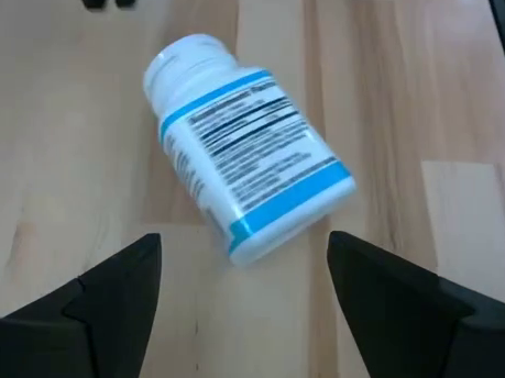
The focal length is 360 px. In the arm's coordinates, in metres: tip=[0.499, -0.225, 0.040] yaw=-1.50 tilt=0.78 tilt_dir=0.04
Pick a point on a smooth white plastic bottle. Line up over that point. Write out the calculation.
Smooth white plastic bottle: pixel (241, 151)
Going straight down, the gripper lands at: (245, 250)
Gap right in the picture ~ -0.001 m
Gap up in the picture ~ 0.031 m
Picture right, in the arm's axes = (cos(yaw), sin(yaw)) = (cos(-1.50), sin(-1.50)) = (0.071, -0.997)
Picture up, in the arm's axes = (-sin(yaw), cos(yaw)) = (0.997, 0.071)
Move = gap right * picture right + gap up * picture up = -0.001 * (0.071, -0.997) + 0.031 * (0.997, 0.071) = (0.031, 0.003) m
Target = tip + move = (0.499, -0.225) + (0.031, 0.003) = (0.530, -0.222) m
Length of the move = sqrt(0.031**2 + 0.003**2) = 0.031 m
Already lined up (within 0.02 m)? 0.031 >= 0.02, so no
